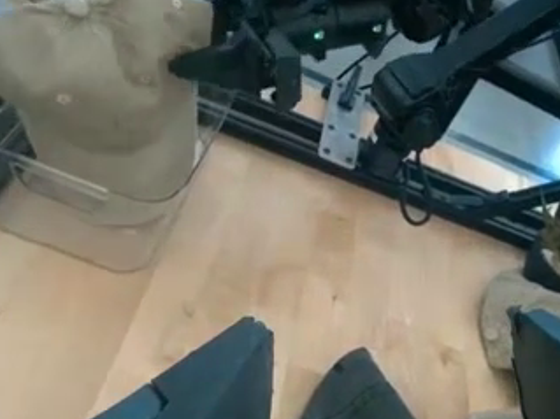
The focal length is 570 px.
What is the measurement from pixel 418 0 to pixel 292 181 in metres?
0.265

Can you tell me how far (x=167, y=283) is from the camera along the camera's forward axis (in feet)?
1.757

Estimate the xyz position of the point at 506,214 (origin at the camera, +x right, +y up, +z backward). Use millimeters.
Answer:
(300, -7, -726)

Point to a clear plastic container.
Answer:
(95,193)

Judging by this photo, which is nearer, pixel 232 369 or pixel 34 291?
pixel 232 369

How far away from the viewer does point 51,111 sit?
0.445 metres

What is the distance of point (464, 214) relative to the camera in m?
0.734

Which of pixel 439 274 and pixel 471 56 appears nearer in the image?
pixel 471 56

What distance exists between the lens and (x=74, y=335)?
1.550 feet

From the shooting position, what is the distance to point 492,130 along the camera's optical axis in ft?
8.401

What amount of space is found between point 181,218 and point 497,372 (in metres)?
0.372

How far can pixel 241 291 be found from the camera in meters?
0.555

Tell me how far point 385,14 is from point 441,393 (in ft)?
1.202

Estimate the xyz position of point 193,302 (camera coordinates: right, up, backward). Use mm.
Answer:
(-78, -86, -531)

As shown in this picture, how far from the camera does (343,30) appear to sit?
1.664 feet

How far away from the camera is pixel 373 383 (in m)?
0.469

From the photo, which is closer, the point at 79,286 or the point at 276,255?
the point at 79,286

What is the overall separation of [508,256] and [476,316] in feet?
0.448

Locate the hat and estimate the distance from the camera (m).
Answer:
(104, 55), 0.446 m
